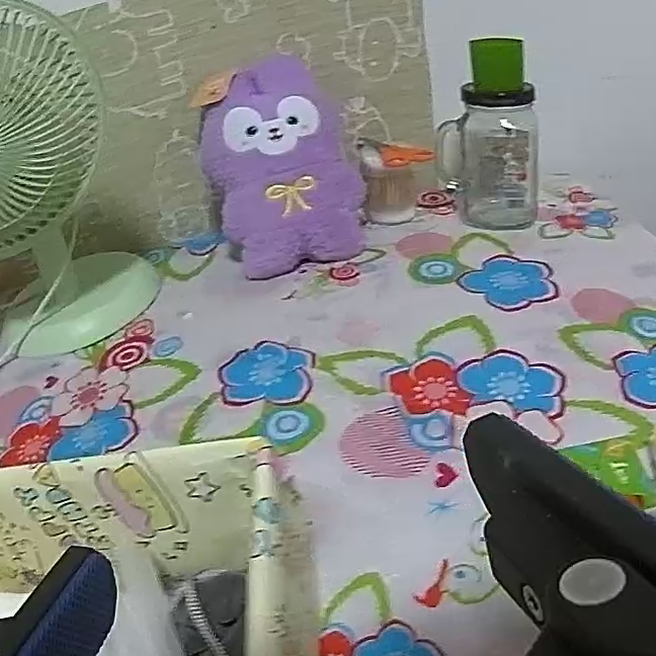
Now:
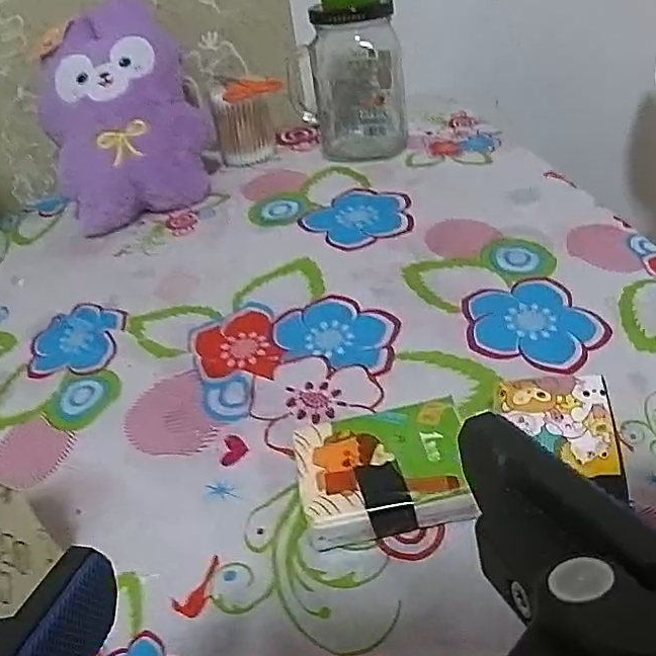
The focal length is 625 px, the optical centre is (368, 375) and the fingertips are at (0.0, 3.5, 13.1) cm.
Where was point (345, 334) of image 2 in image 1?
[522, 383]
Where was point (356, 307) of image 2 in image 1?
[526, 360]
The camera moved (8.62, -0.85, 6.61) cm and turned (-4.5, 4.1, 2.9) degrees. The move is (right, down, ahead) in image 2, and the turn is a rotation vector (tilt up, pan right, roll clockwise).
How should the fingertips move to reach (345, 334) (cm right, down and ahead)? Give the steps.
In image 1: (522, 383)
Lens distortion: small
With the camera's turn undone = (522, 383) rotated by (4.5, -4.1, -2.9) degrees = (475, 328)
Disparity in x = 475 - 345 = 130 px
Pixels from centre = 475 - 368 = 107 px
Depth = (focal length * move right - pixels from centre * move ahead) / disparity = (625 * 8.62 - 107 * 6.61) / 130 = (5387.5 - 707.27) / 130 = 4680.23 / 130 = 36.0 cm
Right of the camera = (x - centre x) * depth / focal length = (345 - 368) * 36.0 / 625 = -1.3 cm
Down from the camera = (y - centre y) * depth / focal length = (334 - 375) * 36.0 / 625 = -2.4 cm
Offset = (right, down, depth) - fingertips = (-1.3, -2.4, 36.0) - (0.0, 3.5, 13.1) = (-1.3, -5.9, 22.9) cm
Between the fingers? no
